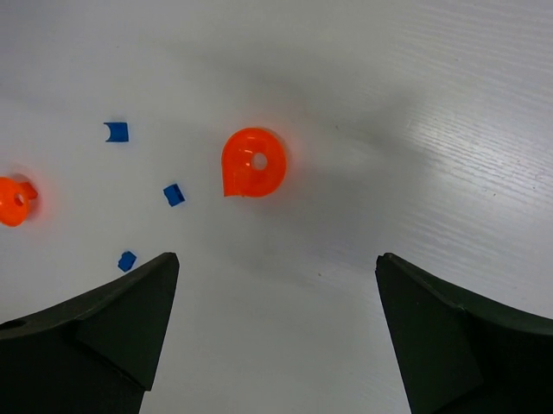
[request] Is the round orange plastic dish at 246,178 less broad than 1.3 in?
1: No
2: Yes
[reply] 1
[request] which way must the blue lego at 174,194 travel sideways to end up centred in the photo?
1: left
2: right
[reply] 2
